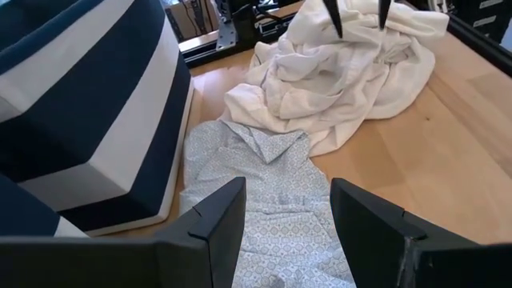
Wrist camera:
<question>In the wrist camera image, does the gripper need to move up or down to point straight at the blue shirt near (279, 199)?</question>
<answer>down</answer>
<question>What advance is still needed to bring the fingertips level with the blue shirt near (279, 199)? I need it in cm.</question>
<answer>18.4 cm</answer>
